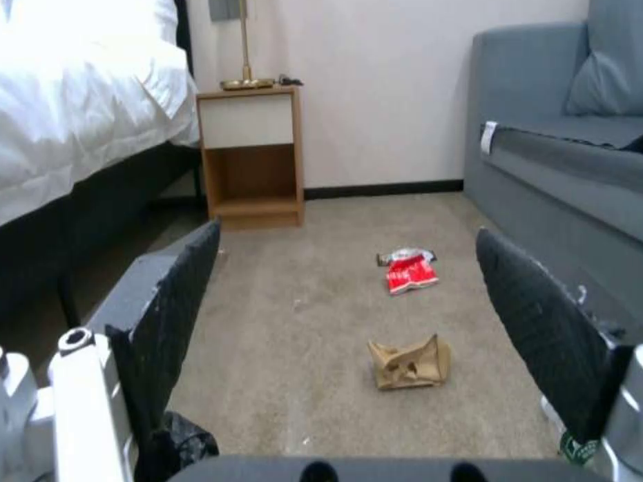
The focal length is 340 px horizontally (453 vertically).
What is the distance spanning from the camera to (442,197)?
171.9 cm

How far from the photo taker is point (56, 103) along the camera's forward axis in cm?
66.7

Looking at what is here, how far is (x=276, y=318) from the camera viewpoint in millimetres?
946

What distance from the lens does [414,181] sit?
1.772m

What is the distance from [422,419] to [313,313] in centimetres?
38.6

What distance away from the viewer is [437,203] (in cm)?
164.6

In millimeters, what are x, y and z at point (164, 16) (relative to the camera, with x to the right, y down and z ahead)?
(-659, -707, 1398)

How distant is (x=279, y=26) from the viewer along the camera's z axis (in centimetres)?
159.6

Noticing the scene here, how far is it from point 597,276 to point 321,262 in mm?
786

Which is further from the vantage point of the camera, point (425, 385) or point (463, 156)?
point (463, 156)

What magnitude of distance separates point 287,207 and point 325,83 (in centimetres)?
52.8

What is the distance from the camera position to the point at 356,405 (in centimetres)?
69.3

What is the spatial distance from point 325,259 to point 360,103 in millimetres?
745

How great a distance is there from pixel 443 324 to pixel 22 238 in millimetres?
940

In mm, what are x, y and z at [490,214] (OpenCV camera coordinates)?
(722, -85, 1435)

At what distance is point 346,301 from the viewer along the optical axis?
3.286 feet

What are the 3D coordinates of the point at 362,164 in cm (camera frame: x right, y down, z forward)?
(21.5, -30.0, 174.8)

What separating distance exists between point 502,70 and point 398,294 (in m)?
1.012

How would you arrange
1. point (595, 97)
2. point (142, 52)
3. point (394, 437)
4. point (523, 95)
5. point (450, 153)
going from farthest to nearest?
point (450, 153)
point (523, 95)
point (595, 97)
point (142, 52)
point (394, 437)

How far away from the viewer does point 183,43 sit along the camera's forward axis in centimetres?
156.0

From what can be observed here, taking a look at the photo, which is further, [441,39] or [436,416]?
[441,39]

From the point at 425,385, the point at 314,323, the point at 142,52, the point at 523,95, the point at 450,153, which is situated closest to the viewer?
the point at 425,385

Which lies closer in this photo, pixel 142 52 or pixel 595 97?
pixel 142 52
